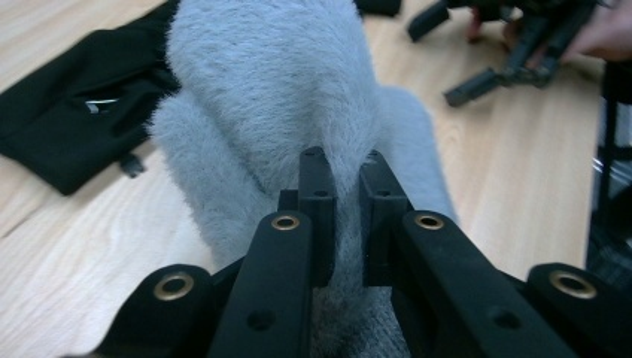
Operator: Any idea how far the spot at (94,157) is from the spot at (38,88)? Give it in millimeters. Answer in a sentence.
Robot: The spot at (94,157) and the spot at (38,88) sit about 66mm from each other.
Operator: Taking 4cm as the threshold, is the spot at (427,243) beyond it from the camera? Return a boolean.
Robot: true
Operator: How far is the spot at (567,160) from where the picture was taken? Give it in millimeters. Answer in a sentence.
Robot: From the lens, the spot at (567,160) is about 270mm away.
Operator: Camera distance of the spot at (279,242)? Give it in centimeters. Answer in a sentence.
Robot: The distance from the camera to the spot at (279,242) is 7.0cm.
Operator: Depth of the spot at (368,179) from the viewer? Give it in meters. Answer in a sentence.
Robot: From the viewpoint of this photo, the spot at (368,179) is 0.095m away.
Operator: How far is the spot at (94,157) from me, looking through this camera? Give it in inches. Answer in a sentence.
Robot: The spot at (94,157) has a depth from the camera of 7.9in.
